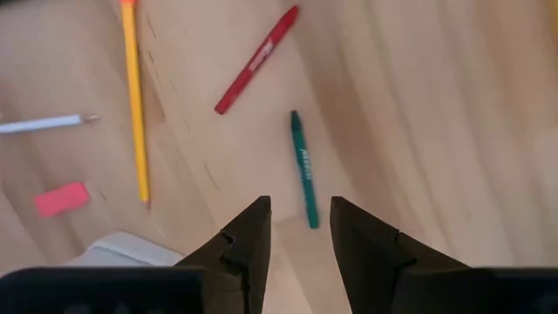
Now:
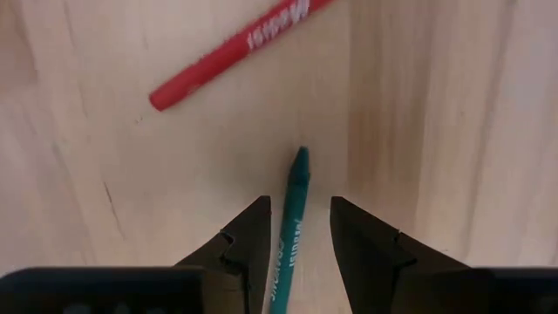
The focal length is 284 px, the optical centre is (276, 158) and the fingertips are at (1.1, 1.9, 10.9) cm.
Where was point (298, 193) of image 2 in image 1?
[298, 136]
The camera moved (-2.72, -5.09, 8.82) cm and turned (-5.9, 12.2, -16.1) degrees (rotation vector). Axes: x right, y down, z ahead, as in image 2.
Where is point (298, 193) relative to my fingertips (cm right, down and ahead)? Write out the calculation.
Same point in image 1: (298, 136)
Lens distortion: small
Without the rotation = (298, 136) rotated by (5.9, -12.2, 16.1) degrees = (247, 105)
Parallax in y = 105 - 193 = -88 px
Pixels from centre = 105 - 158 = -53 px
Depth = (focal length × move down - pixels from centre × move ahead) / parallax = (284 × (-5.09) - (-53) × 8.82) / (-88) = (-1445.56 - (-467.46)) / (-88) = -978.1 / (-88) = 11.1 cm
Right of the camera = (x - centre x) × depth / focal length = (298 - 276) × 11.1 / 284 = 0.9 cm
Down from the camera = (y - centre y) × depth / focal length = (193 - 158) × 11.1 / 284 = 1.4 cm
Offset = (right, down, depth) - fingertips = (0.9, 1.4, 11.1) - (1.1, 1.9, 10.9) = (-0.2, -0.5, 0.2) cm
Is that point where the fingertips would close? yes
